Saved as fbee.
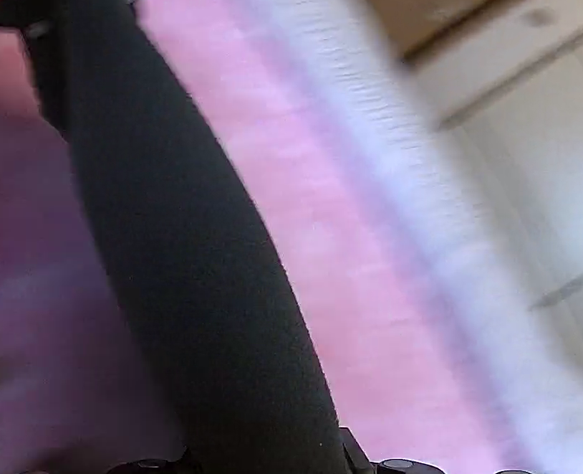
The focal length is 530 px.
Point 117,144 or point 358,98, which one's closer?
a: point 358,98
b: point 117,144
b
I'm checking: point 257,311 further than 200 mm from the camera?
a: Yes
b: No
b
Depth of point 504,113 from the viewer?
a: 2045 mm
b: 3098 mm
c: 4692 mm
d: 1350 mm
a
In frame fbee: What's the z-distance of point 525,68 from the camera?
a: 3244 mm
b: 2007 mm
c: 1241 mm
b
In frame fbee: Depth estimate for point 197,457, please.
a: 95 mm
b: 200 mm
a
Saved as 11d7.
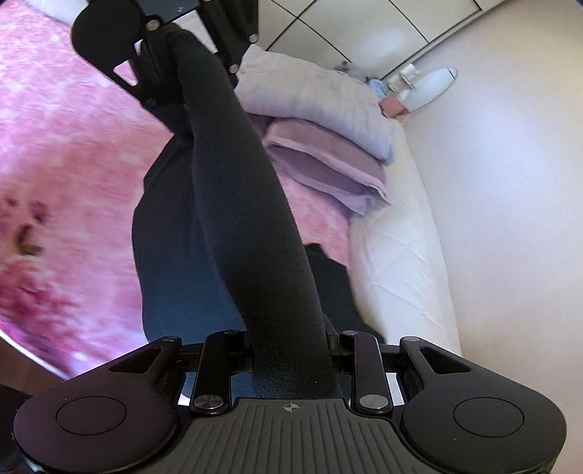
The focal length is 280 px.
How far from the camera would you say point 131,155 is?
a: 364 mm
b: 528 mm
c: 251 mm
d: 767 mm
b
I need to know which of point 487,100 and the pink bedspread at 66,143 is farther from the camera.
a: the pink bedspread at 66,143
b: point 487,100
b
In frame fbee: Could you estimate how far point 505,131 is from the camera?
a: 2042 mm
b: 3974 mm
a
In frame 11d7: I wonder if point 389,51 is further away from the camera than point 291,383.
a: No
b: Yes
b
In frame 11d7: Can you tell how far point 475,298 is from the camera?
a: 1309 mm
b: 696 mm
b
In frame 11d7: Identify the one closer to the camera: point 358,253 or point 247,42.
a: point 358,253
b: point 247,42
b
